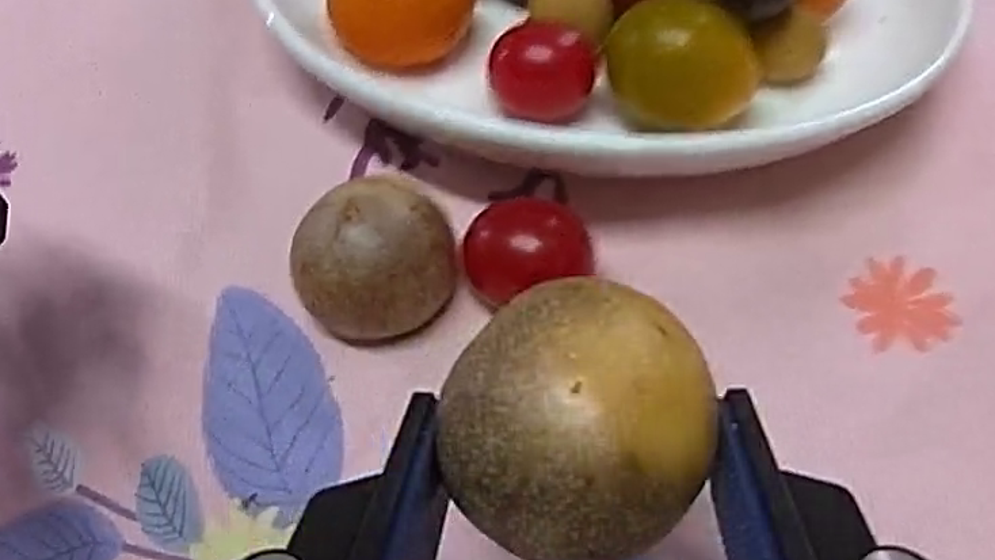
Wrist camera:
does moving the plate near column 923, row 23 to the tan round fruit near column 578, row 421 mean bringing it closer to the camera or farther from the camera? Answer: closer
In the wrist camera image, does the plate near column 923, row 23 need to be moved right or left to be at the tan round fruit near column 578, row 421? Answer: left
In the photo, compared with the tan round fruit near column 578, row 421, is the plate near column 923, row 23 down or up? Answer: up
From what you can see, is the tan round fruit near column 578, row 421 too wide to fit between fingers opened to 60 mm? Reply YES or NO. Answer: NO
